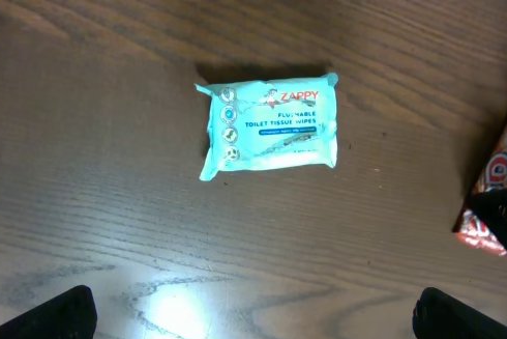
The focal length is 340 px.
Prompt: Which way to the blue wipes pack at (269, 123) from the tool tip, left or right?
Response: right

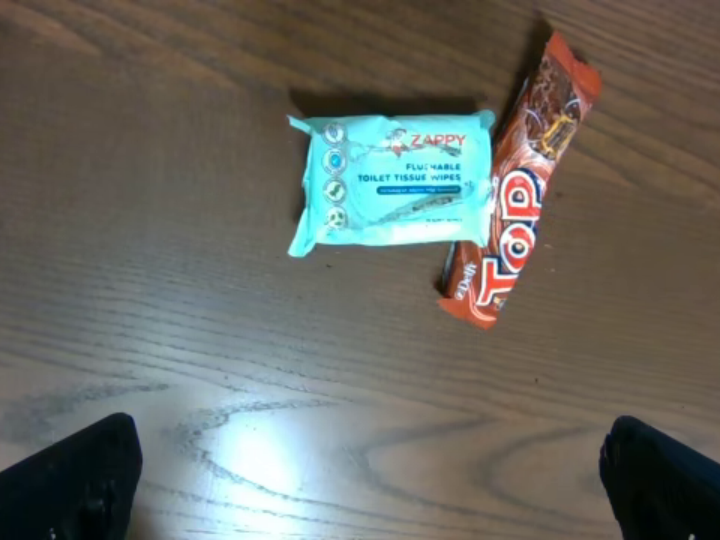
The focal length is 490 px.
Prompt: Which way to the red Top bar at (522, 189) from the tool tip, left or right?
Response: right

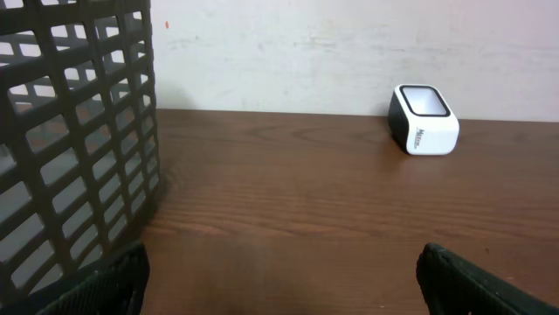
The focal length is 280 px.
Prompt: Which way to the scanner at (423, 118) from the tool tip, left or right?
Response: right

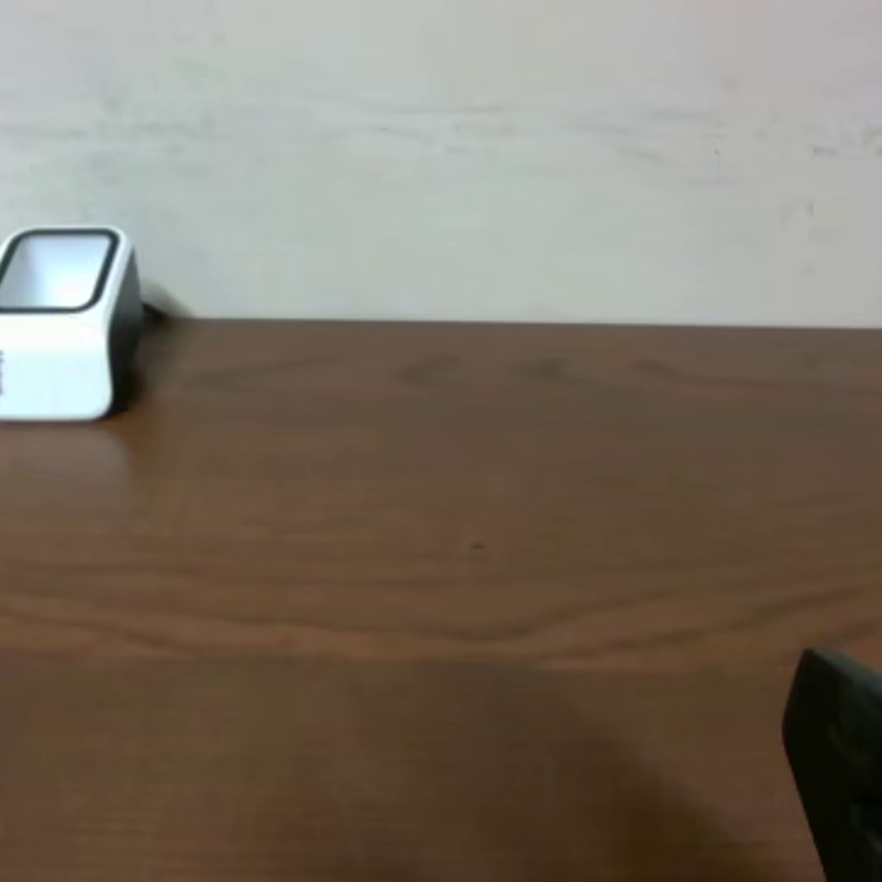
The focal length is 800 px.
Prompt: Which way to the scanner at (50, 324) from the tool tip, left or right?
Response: left

